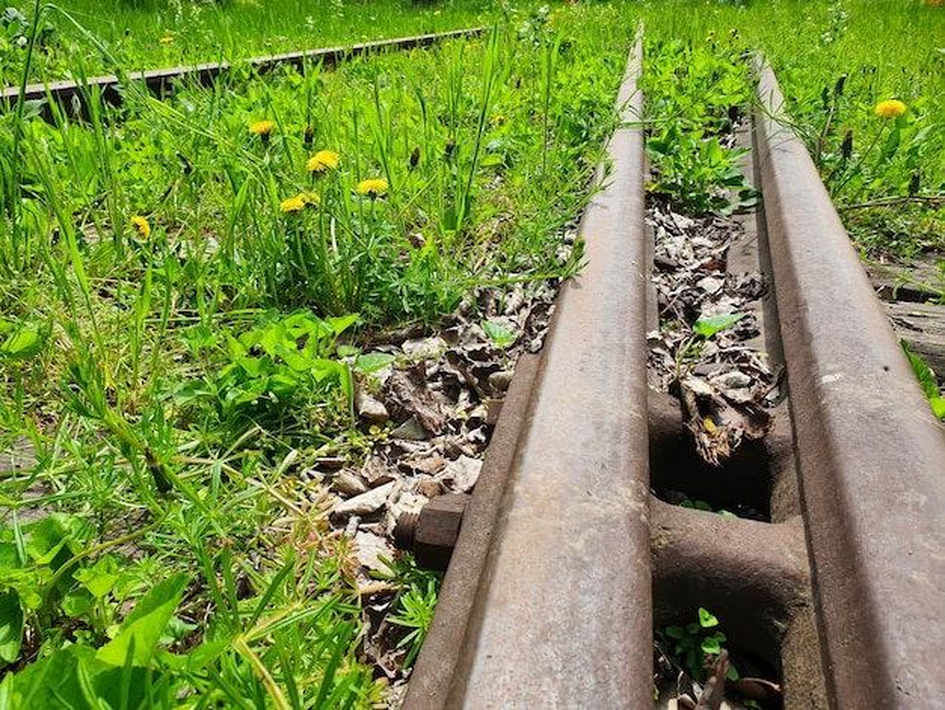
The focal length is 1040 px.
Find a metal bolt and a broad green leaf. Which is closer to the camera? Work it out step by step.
Metal bolt: pixel (432, 530), depth ≈ 55.6 cm
Broad green leaf: pixel (145, 624), depth ≈ 46.1 cm
Depths: 46.1 < 55.6
Closer to the camera: broad green leaf
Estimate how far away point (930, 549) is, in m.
0.479
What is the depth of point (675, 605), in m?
0.542
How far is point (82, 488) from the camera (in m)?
0.624
